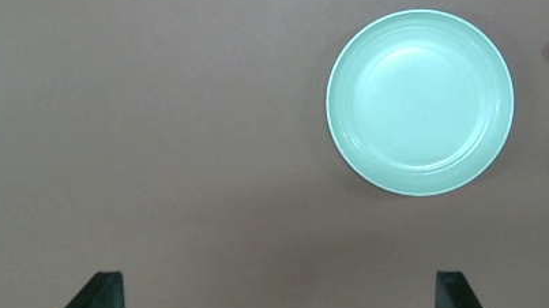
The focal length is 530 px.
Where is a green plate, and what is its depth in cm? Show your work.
Location: (421, 87)
Opposite edges: (327, 102), (512, 102)
Size in the image = 512 − 327 = 185 px
Real size ≈ 19.5 cm
Depth = focal length × real size / size in the image = 530 × 19.5 / 185 = 55.9 cm
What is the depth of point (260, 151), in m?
0.590
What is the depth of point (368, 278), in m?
0.592
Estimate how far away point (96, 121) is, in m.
0.595
